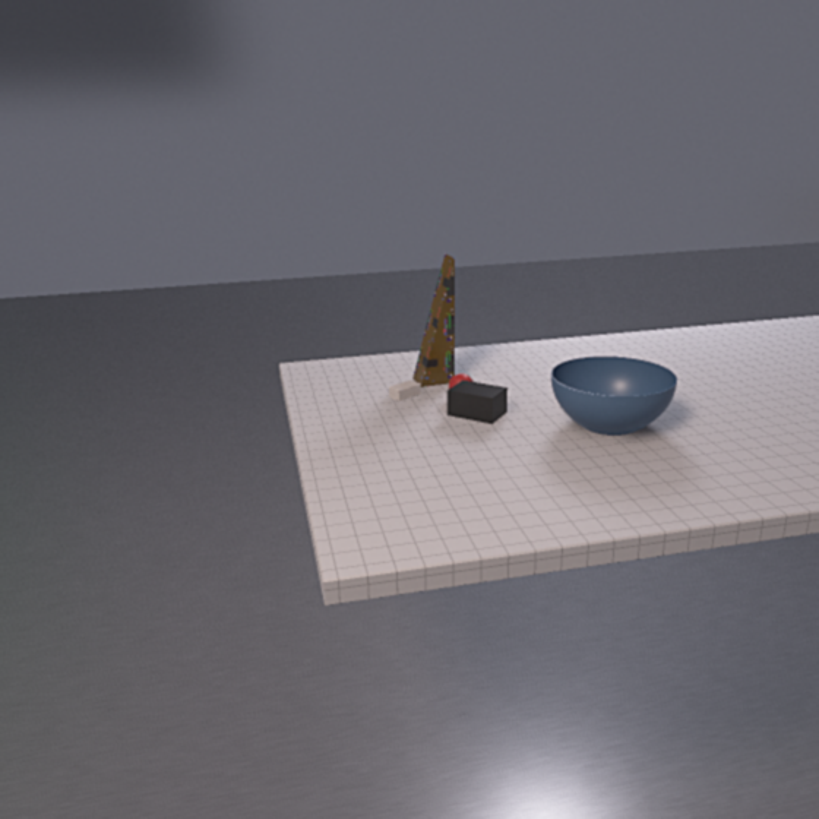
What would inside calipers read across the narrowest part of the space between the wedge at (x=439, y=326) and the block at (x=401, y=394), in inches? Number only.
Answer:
0.8
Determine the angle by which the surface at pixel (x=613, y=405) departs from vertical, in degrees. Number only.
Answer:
9
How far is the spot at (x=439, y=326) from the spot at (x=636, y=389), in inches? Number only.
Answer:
12.3
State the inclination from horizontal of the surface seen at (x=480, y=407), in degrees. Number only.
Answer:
90
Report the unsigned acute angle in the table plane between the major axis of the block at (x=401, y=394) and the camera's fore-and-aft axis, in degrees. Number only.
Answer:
51
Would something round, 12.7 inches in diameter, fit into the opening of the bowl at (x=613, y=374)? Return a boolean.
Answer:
false
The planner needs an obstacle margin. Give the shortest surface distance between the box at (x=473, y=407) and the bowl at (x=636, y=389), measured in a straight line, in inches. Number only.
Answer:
2.6
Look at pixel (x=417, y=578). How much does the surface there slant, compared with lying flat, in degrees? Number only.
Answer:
90
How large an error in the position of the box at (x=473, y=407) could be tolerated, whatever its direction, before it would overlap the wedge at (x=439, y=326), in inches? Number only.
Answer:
3.7
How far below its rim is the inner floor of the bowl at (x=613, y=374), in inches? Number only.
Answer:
2.6
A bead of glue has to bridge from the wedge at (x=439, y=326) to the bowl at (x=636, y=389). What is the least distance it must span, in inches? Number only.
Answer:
7.6
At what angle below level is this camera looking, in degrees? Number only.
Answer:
22
